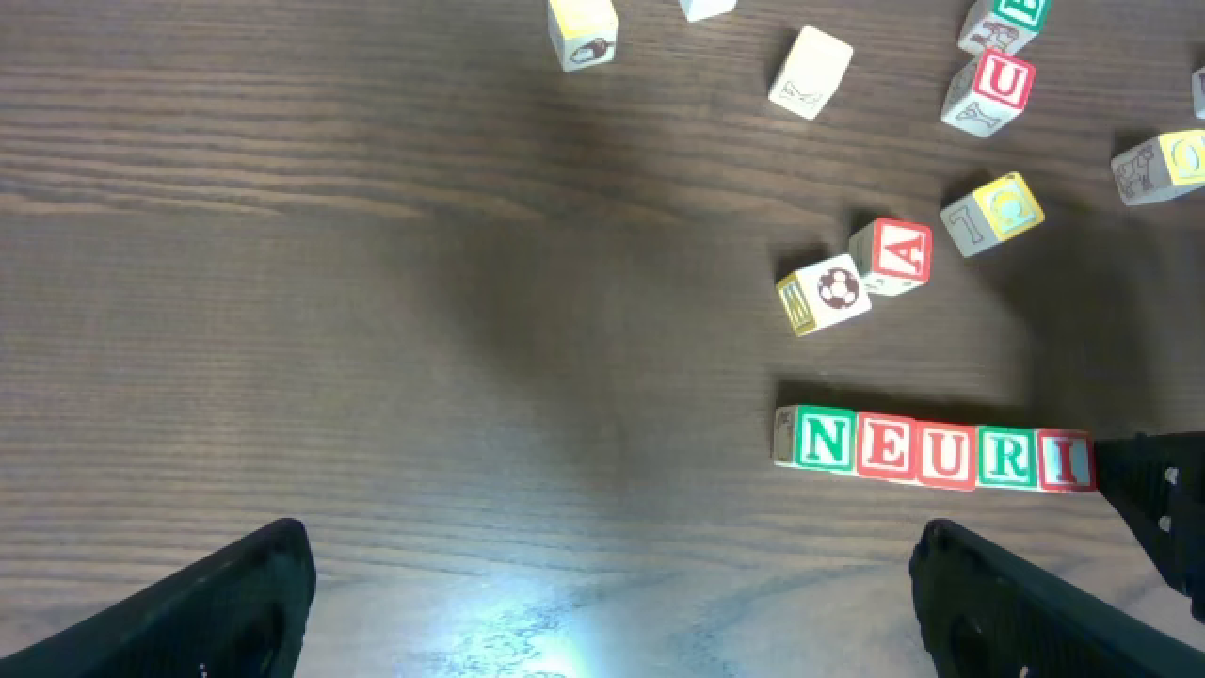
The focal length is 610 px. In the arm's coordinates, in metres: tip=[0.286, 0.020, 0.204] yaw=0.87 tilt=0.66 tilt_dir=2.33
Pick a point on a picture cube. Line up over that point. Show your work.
Picture cube: at (823, 298)
Where the gripper would land: (568, 491)
Error right in the picture ≈ 0.121 m
Error up in the picture ≈ 0.094 m
Picture right, in the arm's axes = (cos(yaw), sin(yaw)) = (cos(0.87), sin(0.87)) = (0.645, 0.764)
Picture up, in the arm's axes = (-sin(yaw), cos(yaw)) = (-0.764, 0.645)
Move = error right * picture right + error up * picture up = 0.121 * (0.645, 0.764) + 0.094 * (-0.764, 0.645) = (0.006, 0.153) m
Target = tip + move = (0.286, 0.020) + (0.006, 0.153) = (0.292, 0.173) m
Distance to move = sqrt(0.006^2 + 0.153^2) = 0.153 m
Lined up to begin with (within 0.02 m)? 0.153 >= 0.02, so no
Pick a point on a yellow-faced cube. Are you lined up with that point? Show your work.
Yellow-faced cube: at (993, 213)
Where the gripper would land: (568, 491)
Error right in the picture ≈ 0.214 m
Error up in the picture ≈ 0.142 m
Picture right, in the arm's axes = (cos(yaw), sin(yaw)) = (cos(0.87), sin(0.87)) = (0.645, 0.764)
Picture up, in the arm's axes = (-sin(yaw), cos(yaw)) = (-0.764, 0.645)
Move = error right * picture right + error up * picture up = 0.214 * (0.645, 0.764) + 0.142 * (-0.764, 0.645) = (0.030, 0.255) m
Target = tip + move = (0.286, 0.020) + (0.030, 0.255) = (0.316, 0.275) m
Distance to move = sqrt(0.030^2 + 0.255^2) = 0.257 m
Lined up (within 0.02 m)? 0.257 >= 0.02, so no
